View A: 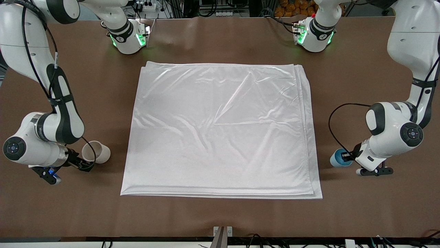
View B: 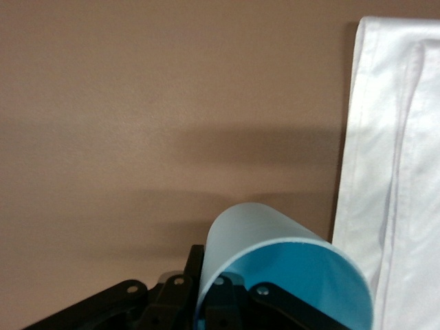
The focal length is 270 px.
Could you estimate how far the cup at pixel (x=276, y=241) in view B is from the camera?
11.3 centimeters.
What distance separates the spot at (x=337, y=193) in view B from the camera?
21.8 centimeters.
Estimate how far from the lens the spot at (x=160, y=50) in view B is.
20.3 centimeters.
